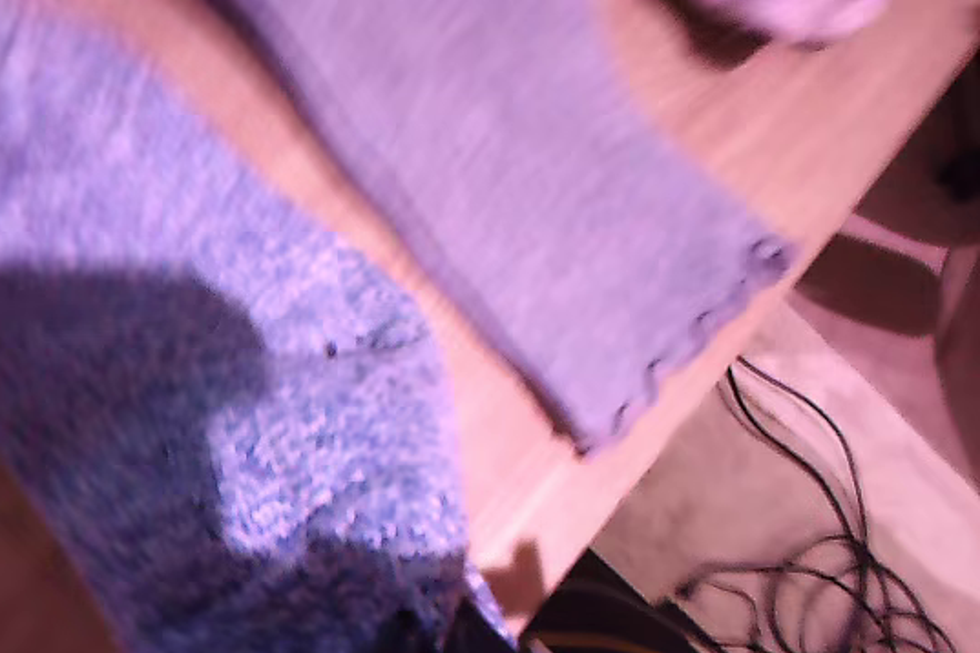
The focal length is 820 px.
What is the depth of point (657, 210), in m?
0.236
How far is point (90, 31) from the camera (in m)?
0.202
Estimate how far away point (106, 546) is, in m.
0.175
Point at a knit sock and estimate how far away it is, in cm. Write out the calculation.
Position in the image: (479, 115)
Edge pixels: (401, 234), (608, 68)
Size in the image = √((608 - 401)² + (234 - 68)²) = 265 px
Real size ≈ 7.7 cm
Distance = focal length × real size / size in the image = 820 × 7.7 / 265 = 23.8 cm
